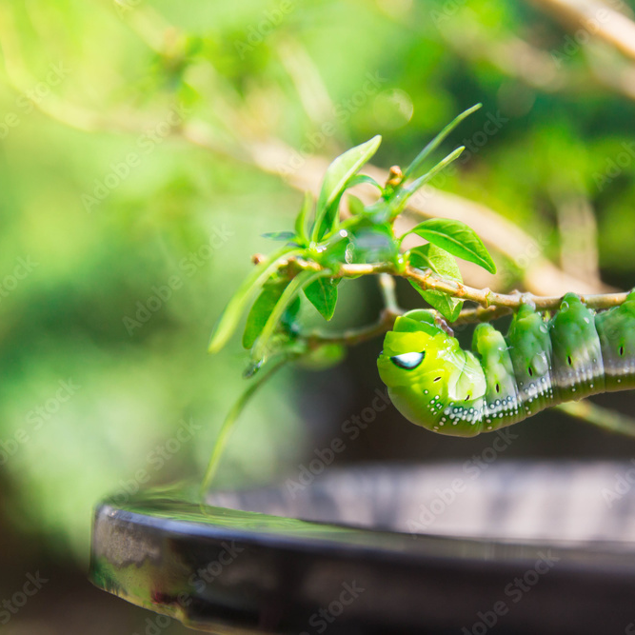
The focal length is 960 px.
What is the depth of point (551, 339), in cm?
24.2
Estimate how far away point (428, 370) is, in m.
0.23
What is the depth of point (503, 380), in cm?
23.9
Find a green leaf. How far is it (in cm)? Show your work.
Location: (244, 297)
Endpoints: (208, 351), (286, 247)
Apparent span = √((286 - 208)² + (351 - 247)²) = 130 px
Real span ≈ 2.3 cm
Distance = focal length · real span / apparent span = 960 · 2.3 / 130 = 17.0 cm
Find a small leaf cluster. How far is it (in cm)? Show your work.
Location: (346, 247)
Endpoints: (208, 347), (477, 107)
Apparent span = √((477 - 208)² + (347 - 107)²) = 361 px
Real span ≈ 7.2 cm
Distance = focal length · real span / apparent span = 960 · 7.2 / 361 = 19.1 cm
